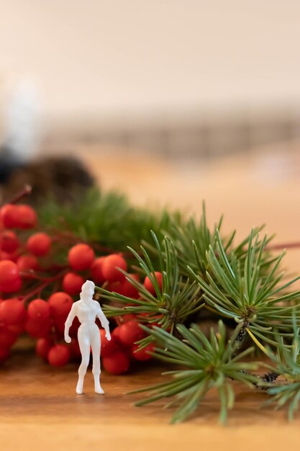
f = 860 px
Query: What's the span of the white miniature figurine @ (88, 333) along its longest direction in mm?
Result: It comes to about 33 mm.
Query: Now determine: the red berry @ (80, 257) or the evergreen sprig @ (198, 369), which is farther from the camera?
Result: The red berry is deeper.
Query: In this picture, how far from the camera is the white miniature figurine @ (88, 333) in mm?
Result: Looks like 251 mm.
